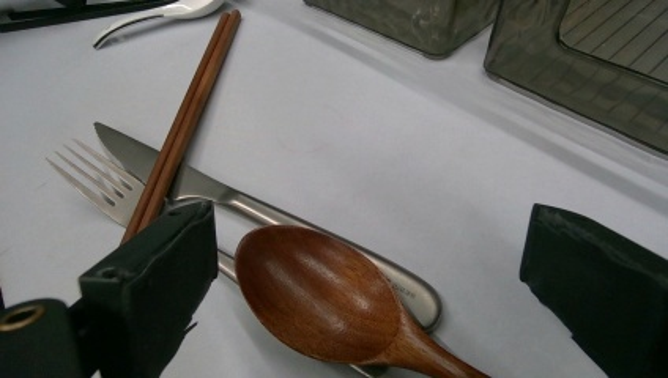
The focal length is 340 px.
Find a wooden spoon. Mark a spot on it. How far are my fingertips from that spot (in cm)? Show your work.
Where the fingertips would meet: pixel (360, 209), depth ≈ 11.2 cm
Wooden spoon: pixel (315, 290), depth ≈ 12.3 cm
Ahead = object depth - fingertip depth = 12.3 - 11.2 = 1.1 cm
Right of the fingertips ≈ -1.5 cm
Down from the fingertips ≈ 3.0 cm
Straight-line distance = √(ahead² + right² + down²) = √(1.1² + (-1.5)² + 3.0²) = 3.5 cm
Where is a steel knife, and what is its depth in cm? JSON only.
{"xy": [205, 189], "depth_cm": 17.6}
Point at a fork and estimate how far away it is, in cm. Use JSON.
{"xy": [89, 177], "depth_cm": 20.1}
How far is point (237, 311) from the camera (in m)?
0.140
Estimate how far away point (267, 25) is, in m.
0.280
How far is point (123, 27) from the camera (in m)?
0.296
